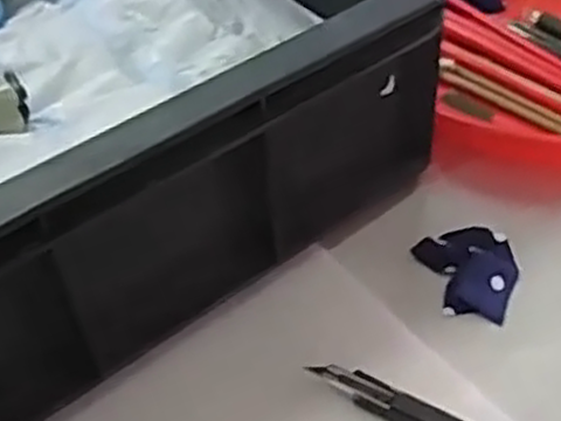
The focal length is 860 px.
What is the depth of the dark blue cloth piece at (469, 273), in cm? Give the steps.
Endpoints: (411, 254), (513, 254)
Real size: about 5.4 cm
Apparent size = 513 - 411 = 102 px
Distance = focal length * real size / apparent size = 860 * 5.4 / 102 = 45.5 cm
